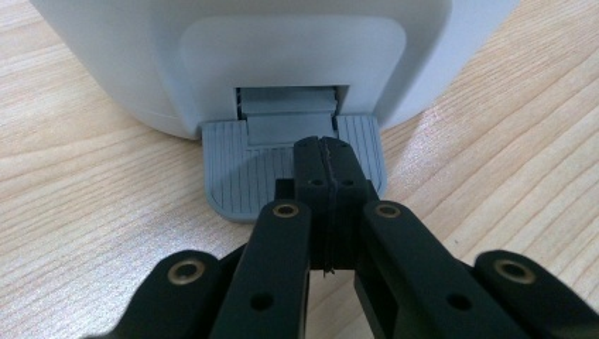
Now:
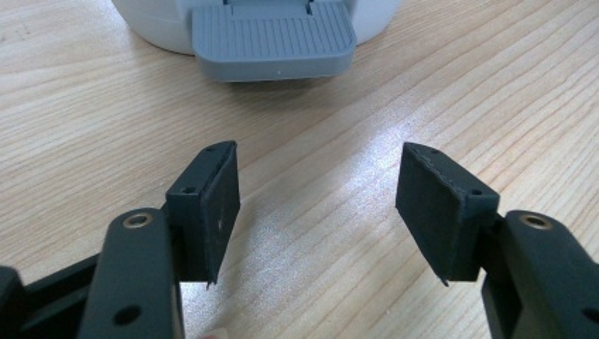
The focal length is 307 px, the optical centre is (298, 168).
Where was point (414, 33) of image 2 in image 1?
[461, 105]
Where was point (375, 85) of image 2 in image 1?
[415, 183]
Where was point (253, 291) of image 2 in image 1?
out of view
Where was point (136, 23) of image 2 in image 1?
[123, 106]
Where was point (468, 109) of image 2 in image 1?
[527, 219]
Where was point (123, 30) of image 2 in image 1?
[110, 101]
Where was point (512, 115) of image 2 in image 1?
[581, 227]
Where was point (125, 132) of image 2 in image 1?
[108, 254]
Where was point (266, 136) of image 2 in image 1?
hidden
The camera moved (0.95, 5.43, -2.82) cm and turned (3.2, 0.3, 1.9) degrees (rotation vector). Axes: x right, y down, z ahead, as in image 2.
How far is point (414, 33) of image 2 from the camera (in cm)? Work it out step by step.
Same point in image 1: (461, 105)
Lens distortion: small
Corrected for the turn = (461, 105) rotated by (-3.2, -0.3, -1.9) degrees = (455, 118)
Disparity in y = 118 − 33 = 85 px
Pixels from centre = 118 − 168 = -50 px
Depth = (focal length × move down − pixels from centre × move ahead) ÷ disparity = (307 × 5.43 − (-50) × (-2.82)) ÷ 85 = (1667.01 − 141) ÷ 85 = 1526.01 ÷ 85 = 18.0 cm
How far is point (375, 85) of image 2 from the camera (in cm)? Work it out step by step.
Same point in image 1: (415, 183)
Lens distortion: small
Corrected for the turn = (415, 183) rotated by (-3.2, -0.3, -1.9) degrees = (414, 196)
Disparity in y = 196 − 85 = 111 px
Pixels from centre = 196 − 168 = 28 px
Depth = (focal length × move down − pixels from centre × move ahead) ÷ disparity = (307 × 5.43 − 28 × (-2.82)) ÷ 111 = (1667.01 − (-78.96)) ÷ 111 = 1745.97 ÷ 111 = 15.7 cm
